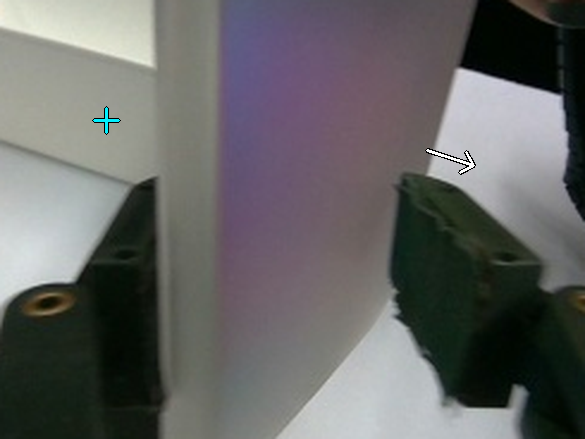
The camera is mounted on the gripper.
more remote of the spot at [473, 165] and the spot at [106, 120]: The spot at [473, 165]
